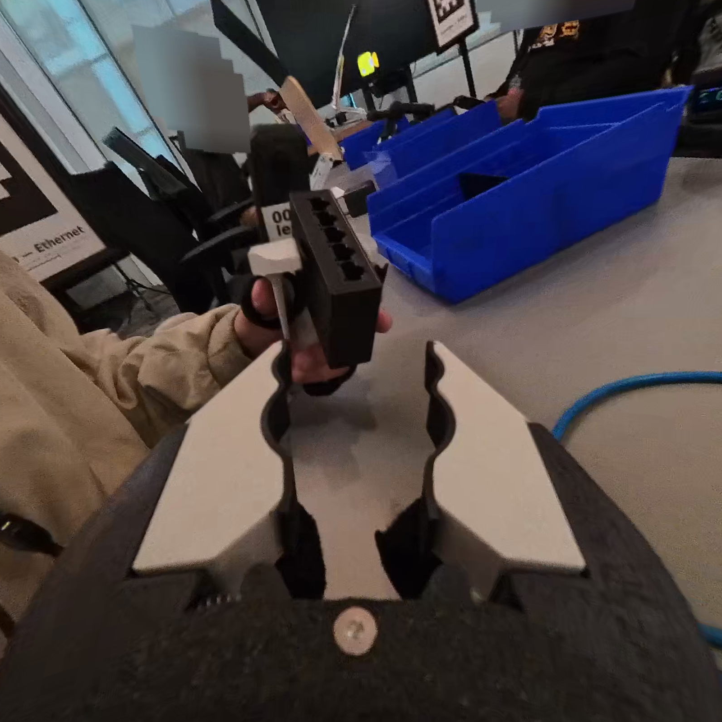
Q: Could you estimate how far pixel (245, 211) is from the camera?
A) 1.568 metres
B) 0.632 metres
C) 0.401 metres
D) 0.995 metres
A: A)
Q: Which sits closer to the camera, pixel (702, 187) or pixel (271, 365), in this frame?
A) pixel (271, 365)
B) pixel (702, 187)
A: A)
Q: need distance pixel (441, 368) to pixel (347, 128)
A) 2.023 metres
B) 5.458 metres
C) 8.966 metres
D) 3.323 metres
A: A)
